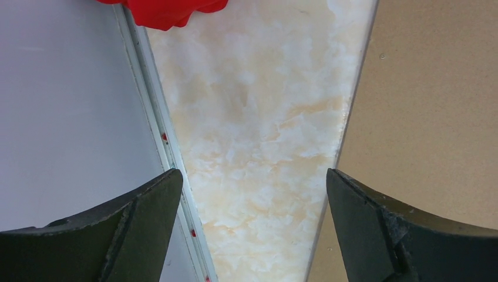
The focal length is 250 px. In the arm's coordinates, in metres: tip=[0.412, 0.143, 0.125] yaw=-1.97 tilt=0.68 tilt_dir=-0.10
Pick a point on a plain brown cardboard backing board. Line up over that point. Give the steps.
Plain brown cardboard backing board: pixel (419, 152)
Spot straight below the gripper: (277, 137)
Offset right in the image ≈ 0.127 m
Offset up in the image ≈ -0.007 m
Image right, in the arm's axes = (cos(yaw), sin(yaw)) = (cos(-1.97), sin(-1.97)) = (-0.389, -0.921)
Image up, in the arm's axes = (-sin(yaw), cos(yaw)) = (0.921, -0.389)
Move = offset right × image right + offset up × image up = 0.127 × (-0.389, -0.921) + (-0.007) × (0.921, -0.389) = (-0.056, -0.114) m
Target = tip + move = (0.412, 0.143) + (-0.056, -0.114) = (0.356, 0.029) m
Distance to move = √((-0.056)² + (-0.114)²) = 0.127 m
Lined up before the move (within 0.02 m)? 0.127 ≥ 0.02, so no
